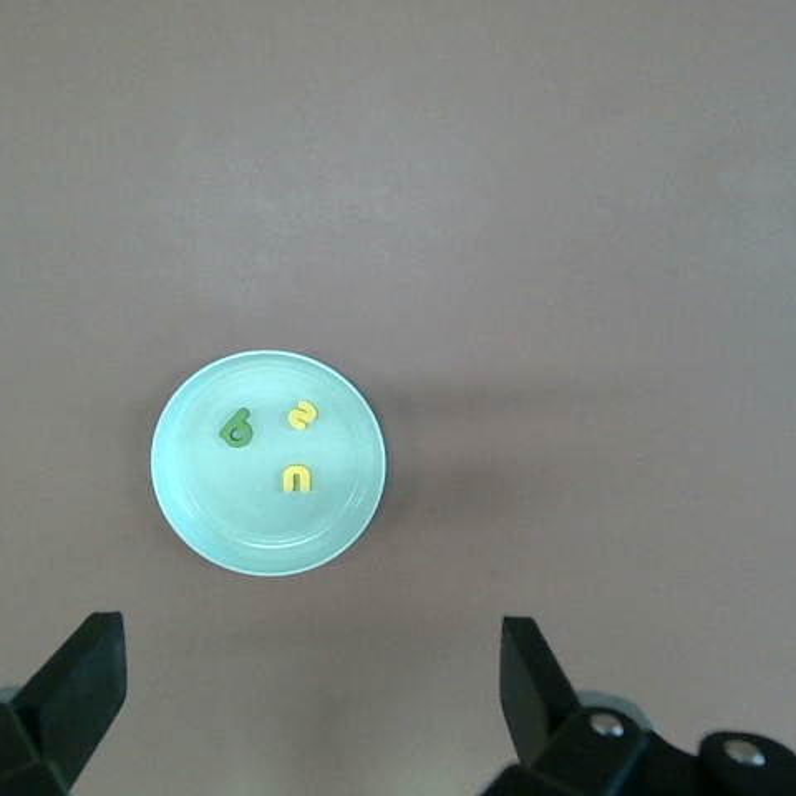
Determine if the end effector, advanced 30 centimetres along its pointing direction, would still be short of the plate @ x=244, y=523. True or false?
True.
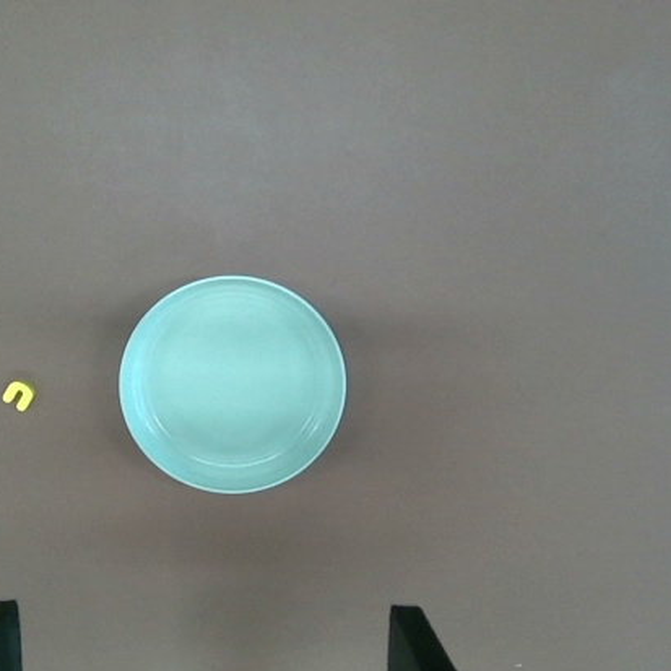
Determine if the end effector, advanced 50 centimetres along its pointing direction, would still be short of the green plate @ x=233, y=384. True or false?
False.
